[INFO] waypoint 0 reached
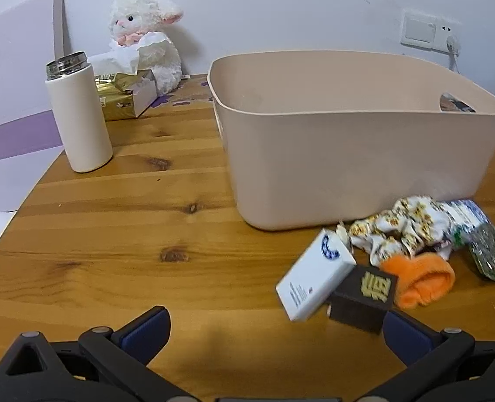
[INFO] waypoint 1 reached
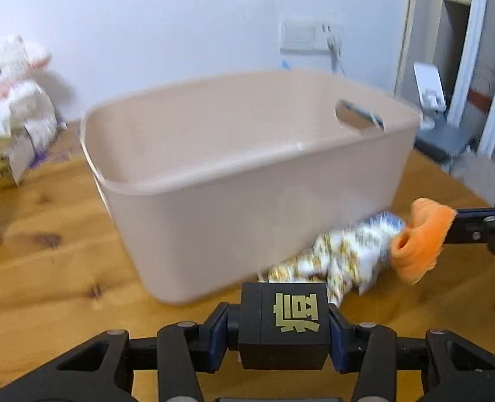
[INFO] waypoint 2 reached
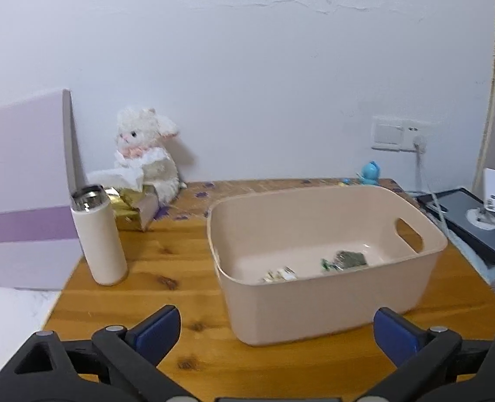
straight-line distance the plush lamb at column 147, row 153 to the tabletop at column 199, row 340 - 43.7 cm
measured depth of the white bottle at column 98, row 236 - 44.2 cm
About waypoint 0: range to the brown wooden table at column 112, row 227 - 30.8 cm
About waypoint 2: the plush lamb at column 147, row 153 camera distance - 68.1 cm
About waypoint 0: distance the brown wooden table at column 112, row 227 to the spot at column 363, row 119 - 25.1 cm
